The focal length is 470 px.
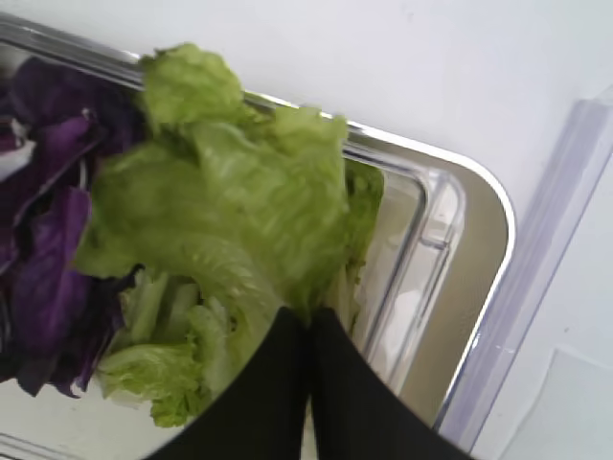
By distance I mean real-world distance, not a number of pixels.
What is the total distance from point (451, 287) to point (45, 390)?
18.5 cm

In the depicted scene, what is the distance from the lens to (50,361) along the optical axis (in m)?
0.17

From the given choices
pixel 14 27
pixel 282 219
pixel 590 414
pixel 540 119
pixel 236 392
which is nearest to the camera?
pixel 236 392

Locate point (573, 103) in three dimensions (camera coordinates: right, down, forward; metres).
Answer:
(0.097, -0.041, 0.173)

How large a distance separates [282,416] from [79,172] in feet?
0.40

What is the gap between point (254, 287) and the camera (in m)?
0.12

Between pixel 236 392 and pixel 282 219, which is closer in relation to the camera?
pixel 236 392

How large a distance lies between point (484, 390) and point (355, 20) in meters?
0.16

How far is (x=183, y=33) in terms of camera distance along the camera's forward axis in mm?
175

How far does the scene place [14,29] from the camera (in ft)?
0.51

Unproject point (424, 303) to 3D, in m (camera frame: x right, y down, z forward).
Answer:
(0.047, 0.036, 0.192)

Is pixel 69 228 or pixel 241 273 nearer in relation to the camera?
pixel 241 273

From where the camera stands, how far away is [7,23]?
155 mm

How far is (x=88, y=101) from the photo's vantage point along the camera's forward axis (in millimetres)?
154

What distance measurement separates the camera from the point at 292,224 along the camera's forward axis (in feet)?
0.37

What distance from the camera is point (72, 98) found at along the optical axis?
15.5 centimetres

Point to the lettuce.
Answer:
(231, 202)

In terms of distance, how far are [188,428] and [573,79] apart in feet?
0.57
